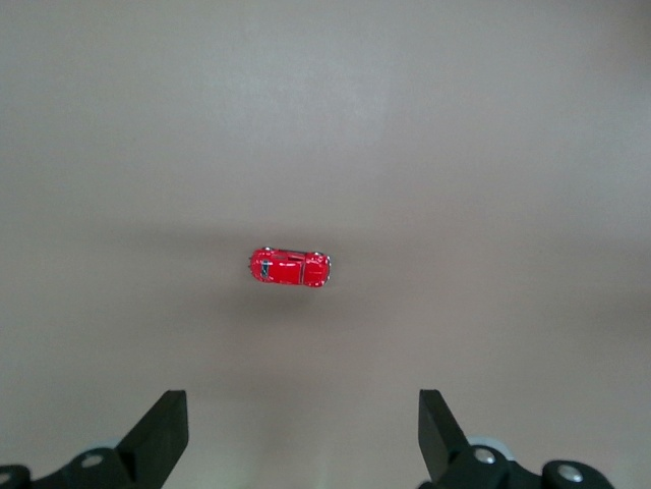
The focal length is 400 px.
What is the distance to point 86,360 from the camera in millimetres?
568

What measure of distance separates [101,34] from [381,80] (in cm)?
34.8

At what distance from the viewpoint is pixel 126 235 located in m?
0.530

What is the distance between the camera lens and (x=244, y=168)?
1.705 ft

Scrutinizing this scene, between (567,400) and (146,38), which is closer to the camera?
(146,38)

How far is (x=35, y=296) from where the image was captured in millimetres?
539

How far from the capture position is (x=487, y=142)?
1.732ft

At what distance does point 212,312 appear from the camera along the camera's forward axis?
1.846ft

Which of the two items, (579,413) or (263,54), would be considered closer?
(263,54)

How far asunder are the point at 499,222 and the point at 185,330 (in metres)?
0.474

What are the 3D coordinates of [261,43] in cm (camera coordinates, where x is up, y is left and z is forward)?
(25.6, 8.3, 48.8)

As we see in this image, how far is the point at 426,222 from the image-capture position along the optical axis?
0.549 meters

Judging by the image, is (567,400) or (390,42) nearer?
(390,42)

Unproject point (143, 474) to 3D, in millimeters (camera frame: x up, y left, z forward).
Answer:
(-68, 56, 118)

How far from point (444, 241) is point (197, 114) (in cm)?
37.1

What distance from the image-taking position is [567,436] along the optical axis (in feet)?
2.121

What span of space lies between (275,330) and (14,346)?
1.210 feet
